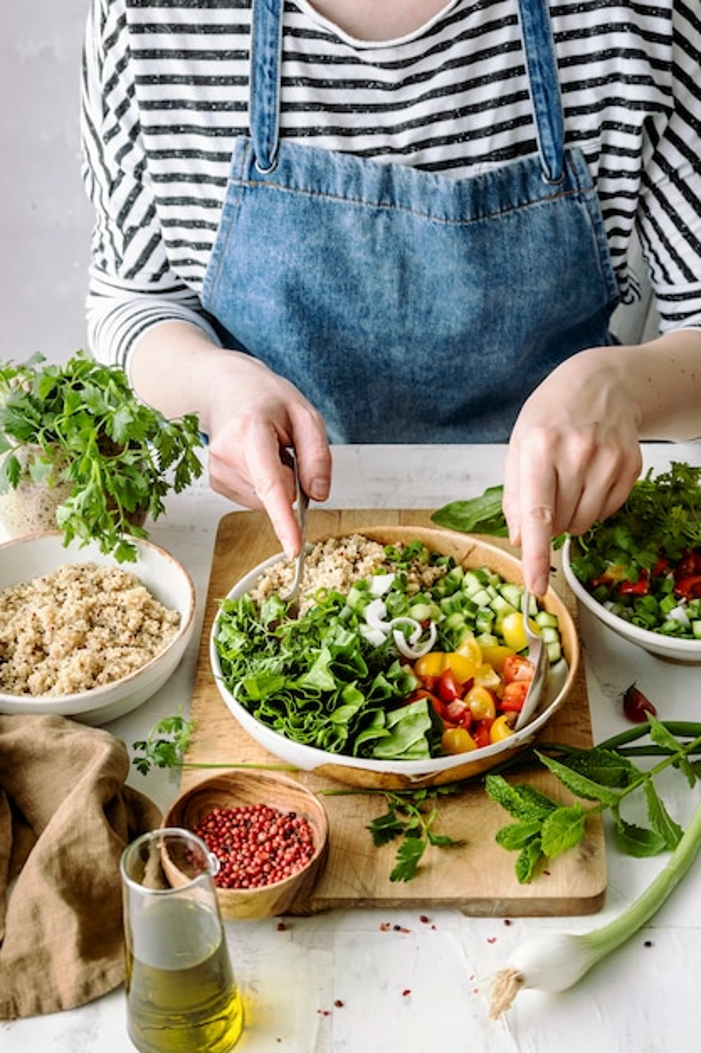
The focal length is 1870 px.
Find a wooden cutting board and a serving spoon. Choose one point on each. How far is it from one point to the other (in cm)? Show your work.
Wooden cutting board: at (350, 813), depth ≈ 137.0 cm
Serving spoon: at (301, 520), depth ≈ 150.4 cm
Gap across the image ≈ 21.8 cm
Depth gap = 150.4 - 137.0 = 13.4 cm
Straight-line distance = sqrt(gap across the image^2 + depth gap^2) = sqrt(21.8^2 + 13.4^2) = 25.6 cm
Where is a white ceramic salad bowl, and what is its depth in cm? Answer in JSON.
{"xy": [426, 766], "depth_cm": 134.5}
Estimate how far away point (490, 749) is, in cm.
135.4
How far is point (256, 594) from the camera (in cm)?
151.0
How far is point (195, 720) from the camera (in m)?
1.456
